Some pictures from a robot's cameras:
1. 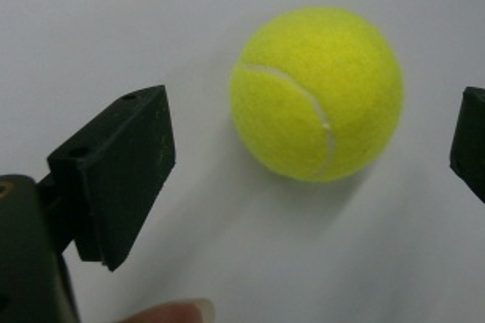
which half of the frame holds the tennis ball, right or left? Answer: Right
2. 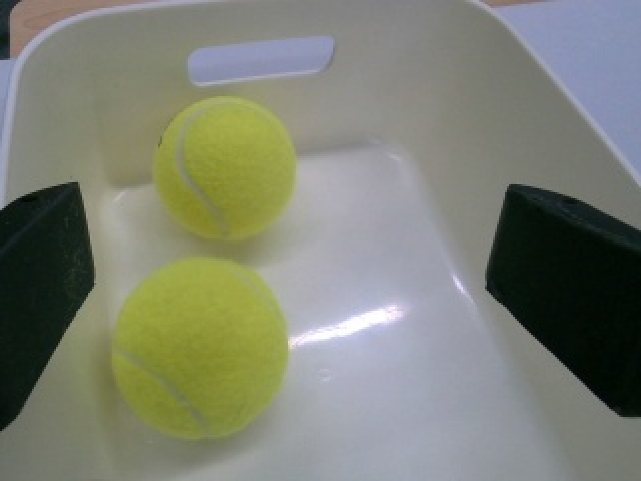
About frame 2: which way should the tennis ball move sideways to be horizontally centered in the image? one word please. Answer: Right
